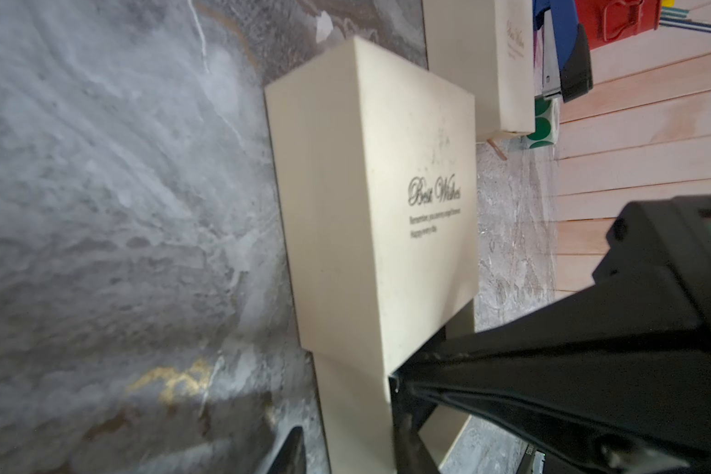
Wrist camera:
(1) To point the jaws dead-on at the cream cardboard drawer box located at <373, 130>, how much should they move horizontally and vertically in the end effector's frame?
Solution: Right: 0.2 inches; up: 3.2 inches.
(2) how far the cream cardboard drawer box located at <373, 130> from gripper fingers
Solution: Approximately 3.3 inches.
